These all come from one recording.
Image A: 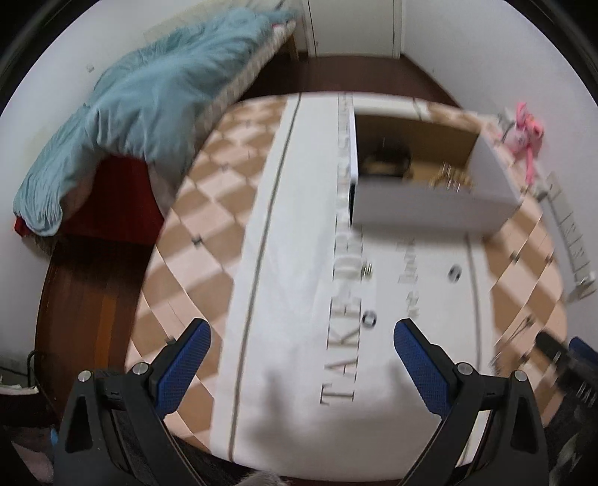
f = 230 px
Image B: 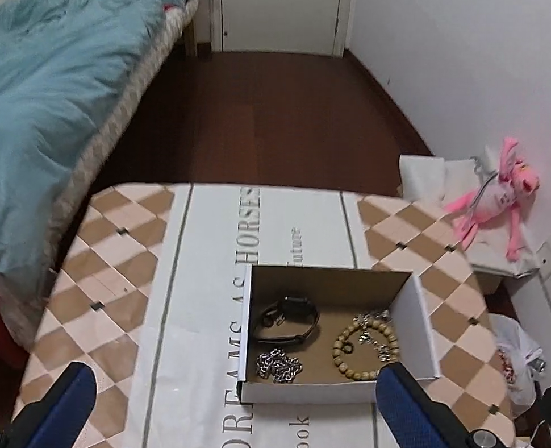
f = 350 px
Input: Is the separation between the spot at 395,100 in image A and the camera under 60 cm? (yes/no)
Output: Yes
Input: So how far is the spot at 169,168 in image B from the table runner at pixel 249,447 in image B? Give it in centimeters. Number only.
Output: 112.9
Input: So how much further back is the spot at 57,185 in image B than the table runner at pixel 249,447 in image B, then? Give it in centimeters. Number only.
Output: 16.5
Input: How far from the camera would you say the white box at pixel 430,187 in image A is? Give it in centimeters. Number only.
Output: 15.7
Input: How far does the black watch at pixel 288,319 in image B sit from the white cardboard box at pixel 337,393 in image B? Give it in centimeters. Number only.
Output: 11.1
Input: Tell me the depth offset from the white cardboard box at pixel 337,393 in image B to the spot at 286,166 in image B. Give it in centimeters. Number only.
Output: 103.1
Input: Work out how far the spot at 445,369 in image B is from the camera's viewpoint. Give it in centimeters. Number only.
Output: 34.0
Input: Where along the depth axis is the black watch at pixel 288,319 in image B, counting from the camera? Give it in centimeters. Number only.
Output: 37.0
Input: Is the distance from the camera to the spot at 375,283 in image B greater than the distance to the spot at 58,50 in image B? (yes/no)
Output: No
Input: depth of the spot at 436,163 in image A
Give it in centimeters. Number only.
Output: 25.4
